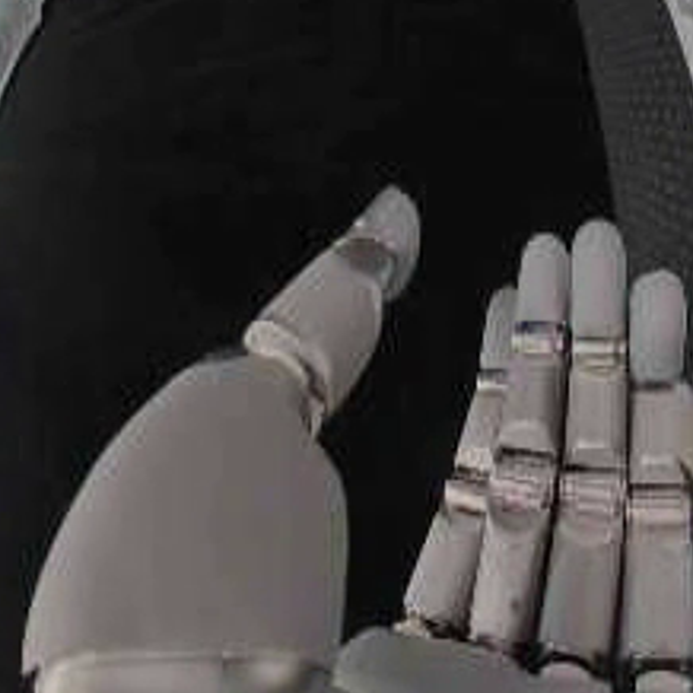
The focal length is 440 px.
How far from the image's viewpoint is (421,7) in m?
0.854

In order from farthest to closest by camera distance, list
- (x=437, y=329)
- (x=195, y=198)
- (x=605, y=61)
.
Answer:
(x=195, y=198) → (x=437, y=329) → (x=605, y=61)

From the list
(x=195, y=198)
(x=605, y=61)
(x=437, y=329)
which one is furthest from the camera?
(x=195, y=198)

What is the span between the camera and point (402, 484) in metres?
0.572

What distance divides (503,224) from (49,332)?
3.113 feet

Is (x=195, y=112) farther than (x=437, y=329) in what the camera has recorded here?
Yes

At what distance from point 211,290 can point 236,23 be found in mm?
587

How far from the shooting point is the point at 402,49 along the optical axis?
831mm

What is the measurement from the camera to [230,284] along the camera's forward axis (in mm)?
767

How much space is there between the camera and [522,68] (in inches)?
30.13

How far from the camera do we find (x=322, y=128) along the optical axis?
0.816 meters

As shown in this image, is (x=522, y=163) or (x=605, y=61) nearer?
(x=605, y=61)

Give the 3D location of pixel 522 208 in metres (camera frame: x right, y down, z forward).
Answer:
(0.299, -0.194, 0.691)

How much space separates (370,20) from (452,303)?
585mm

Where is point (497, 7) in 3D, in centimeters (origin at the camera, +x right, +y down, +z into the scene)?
(32.0, -60.6, 81.7)

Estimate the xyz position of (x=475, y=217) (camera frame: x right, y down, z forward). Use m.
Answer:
(0.217, -0.178, 0.707)

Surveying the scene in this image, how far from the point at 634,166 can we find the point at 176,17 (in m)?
1.195

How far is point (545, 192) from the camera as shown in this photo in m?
0.687

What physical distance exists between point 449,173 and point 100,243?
29.21 inches

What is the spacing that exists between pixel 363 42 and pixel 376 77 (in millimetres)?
95

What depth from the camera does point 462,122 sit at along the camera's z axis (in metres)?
0.759

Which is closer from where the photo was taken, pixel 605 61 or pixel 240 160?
pixel 605 61

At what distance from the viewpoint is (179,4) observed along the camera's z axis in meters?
1.036
